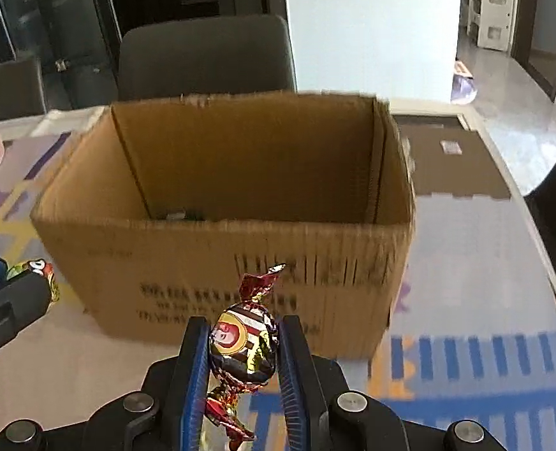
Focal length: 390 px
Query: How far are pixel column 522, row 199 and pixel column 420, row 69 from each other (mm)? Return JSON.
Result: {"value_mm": 1034}
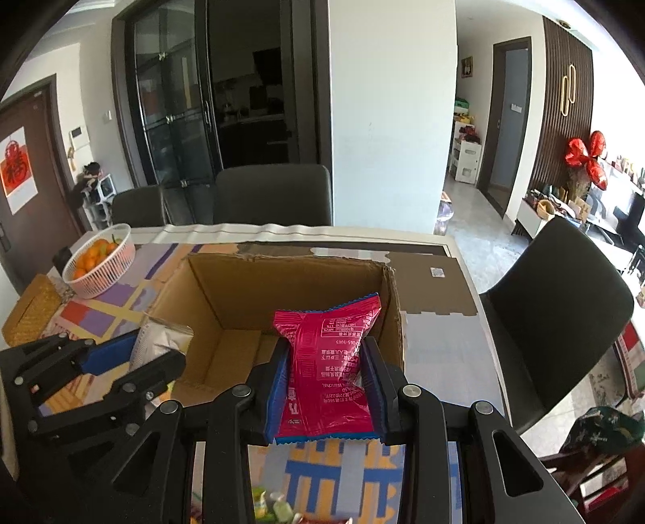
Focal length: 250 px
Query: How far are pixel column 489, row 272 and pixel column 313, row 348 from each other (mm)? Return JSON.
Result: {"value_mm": 1870}
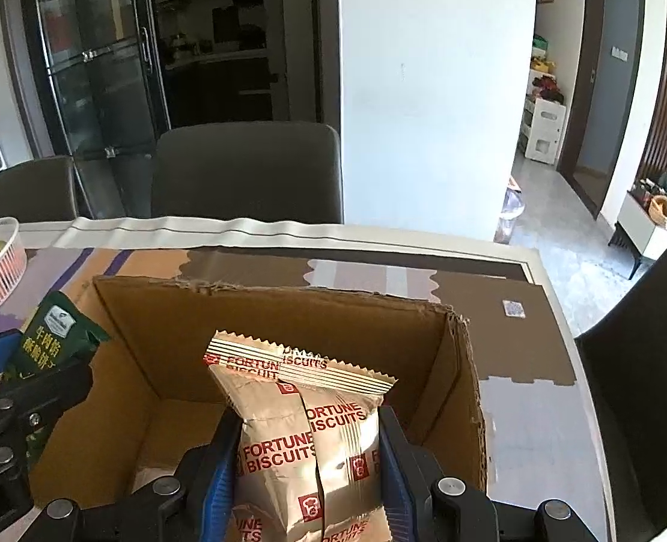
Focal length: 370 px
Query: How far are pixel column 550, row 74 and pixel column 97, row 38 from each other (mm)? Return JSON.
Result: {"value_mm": 3502}
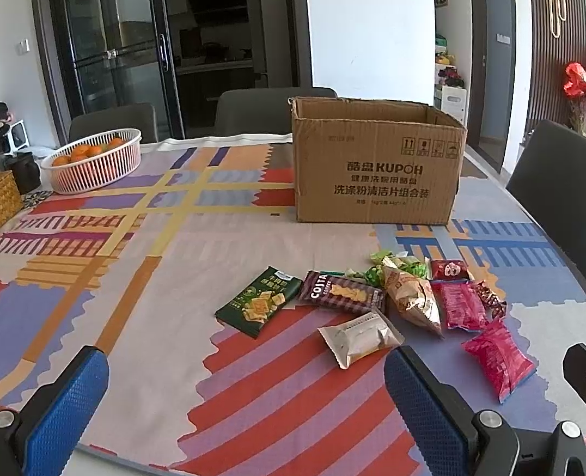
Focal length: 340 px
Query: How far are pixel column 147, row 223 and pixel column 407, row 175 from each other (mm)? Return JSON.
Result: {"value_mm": 388}
